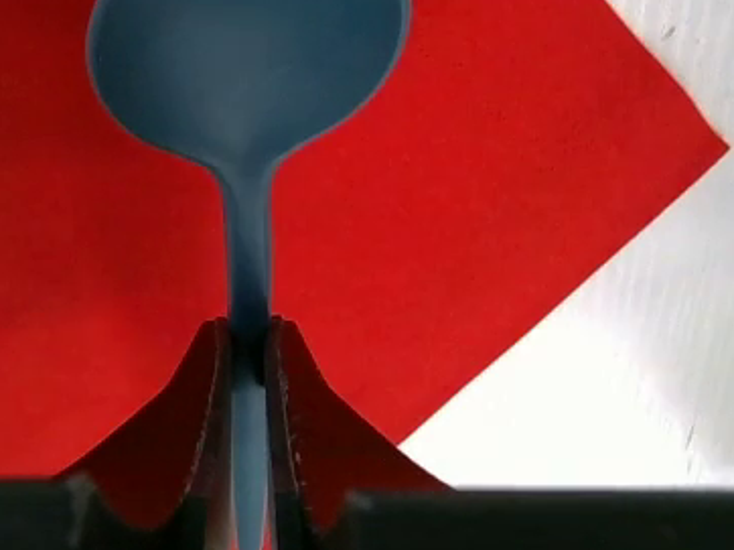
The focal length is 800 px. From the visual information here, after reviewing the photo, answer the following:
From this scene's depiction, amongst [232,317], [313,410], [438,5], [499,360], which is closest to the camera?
[313,410]

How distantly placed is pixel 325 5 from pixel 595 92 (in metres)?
0.11

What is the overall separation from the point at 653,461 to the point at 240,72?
10.40 inches

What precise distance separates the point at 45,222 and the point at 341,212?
0.07 m

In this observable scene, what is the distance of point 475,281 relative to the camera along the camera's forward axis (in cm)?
22.7

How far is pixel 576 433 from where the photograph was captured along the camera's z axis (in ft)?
0.95

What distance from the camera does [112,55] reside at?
10.1 centimetres

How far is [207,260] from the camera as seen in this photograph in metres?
0.19

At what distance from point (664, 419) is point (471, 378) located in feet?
0.30

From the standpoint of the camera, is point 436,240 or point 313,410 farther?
point 436,240

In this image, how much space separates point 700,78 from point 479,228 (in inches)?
2.61

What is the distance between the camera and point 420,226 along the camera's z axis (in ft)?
0.68

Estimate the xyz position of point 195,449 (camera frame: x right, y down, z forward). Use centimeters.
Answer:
(-1.9, 1.9, 8.5)

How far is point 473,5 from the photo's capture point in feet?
0.57

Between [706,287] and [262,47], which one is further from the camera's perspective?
[706,287]

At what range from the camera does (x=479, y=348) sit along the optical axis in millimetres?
246

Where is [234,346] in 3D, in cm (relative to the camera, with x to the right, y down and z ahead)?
(-2.3, 1.2, 13.4)

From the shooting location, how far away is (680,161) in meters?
0.23

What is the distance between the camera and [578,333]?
0.26 m

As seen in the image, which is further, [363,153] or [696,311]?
[696,311]

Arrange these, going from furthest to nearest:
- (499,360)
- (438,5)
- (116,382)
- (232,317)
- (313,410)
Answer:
1. (499,360)
2. (116,382)
3. (438,5)
4. (232,317)
5. (313,410)

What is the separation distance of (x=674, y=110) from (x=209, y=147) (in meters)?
0.14

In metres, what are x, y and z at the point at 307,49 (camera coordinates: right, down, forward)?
(-0.008, -0.031, 0.110)
